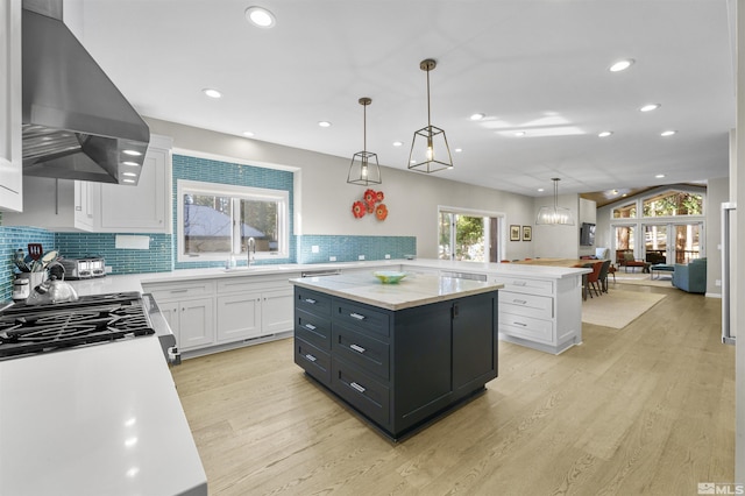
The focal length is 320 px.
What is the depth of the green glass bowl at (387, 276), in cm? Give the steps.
Edges: (374, 276), (406, 276)
True size ≈ 26.0 cm
Size in the image = 406 − 374 = 32 px
Distance from the camera = focal length × true size / size in the image = 320 × 26.0 / 32 = 260.0 cm
